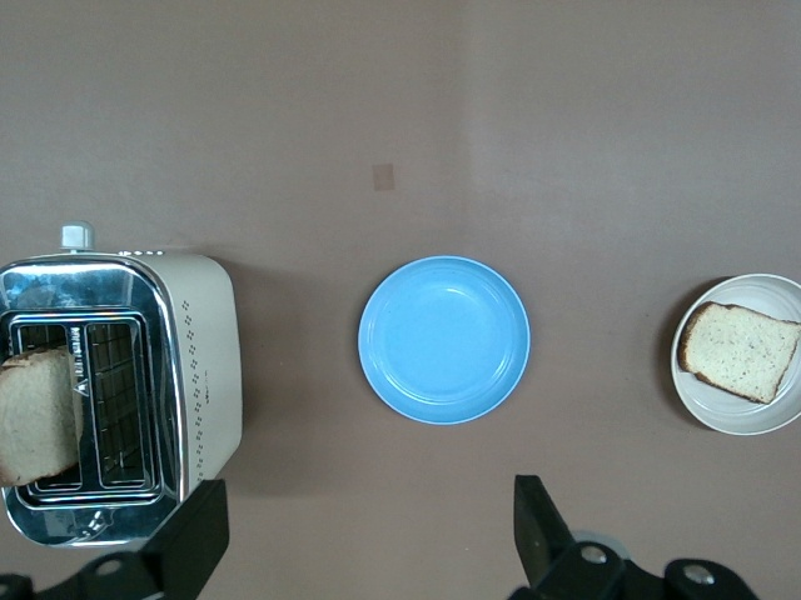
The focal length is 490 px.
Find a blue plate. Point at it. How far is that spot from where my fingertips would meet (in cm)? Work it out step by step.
Where the fingertips would meet: at (374, 488), depth ≈ 16.4 cm
Blue plate: at (443, 330), depth ≈ 57.4 cm
Forward = object depth - fingertip depth = 57.4 - 16.4 = 41.0 cm
Right of the fingertips ≈ 5.7 cm
Down from the fingertips ≈ -3.2 cm
Distance = √(forward² + right² + down²) = √(41.0² + 5.7² + (-3.2)²) = 41.5 cm
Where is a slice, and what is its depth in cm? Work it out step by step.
Position in the image: (739, 349)
Edges: (721, 388), (751, 311)
Size in pixels = √((751 - 721)² + (388 - 311)²) = 83 px
Real size ≈ 9.9 cm
Distance from the camera = focal length × real size / size in pixels = 490 × 9.9 / 83 = 58.4 cm
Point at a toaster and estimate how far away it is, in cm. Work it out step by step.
Position in the image: (143, 319)
Edges: (118, 254), (123, 542)
Size in pixels = √((123 - 118)² + (542 - 254)²) = 288 px
Real size ≈ 24.4 cm
Distance from the camera = focal length × real size / size in pixels = 490 × 24.4 / 288 = 41.5 cm
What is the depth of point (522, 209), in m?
0.568
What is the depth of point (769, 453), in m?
0.614
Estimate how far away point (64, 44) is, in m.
0.527
